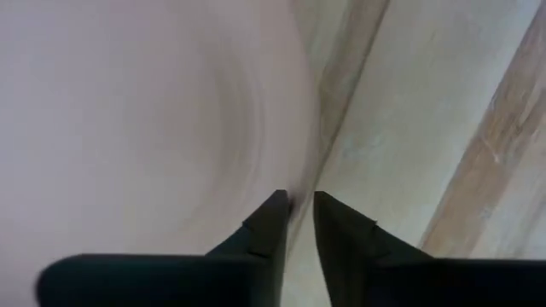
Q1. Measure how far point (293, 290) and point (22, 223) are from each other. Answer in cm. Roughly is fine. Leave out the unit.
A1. 15

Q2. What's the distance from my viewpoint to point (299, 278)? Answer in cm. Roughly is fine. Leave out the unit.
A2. 16

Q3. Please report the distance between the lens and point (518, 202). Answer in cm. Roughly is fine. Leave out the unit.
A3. 16

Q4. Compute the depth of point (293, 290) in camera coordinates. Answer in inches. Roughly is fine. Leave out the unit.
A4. 6

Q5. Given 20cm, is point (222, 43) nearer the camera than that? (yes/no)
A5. Yes

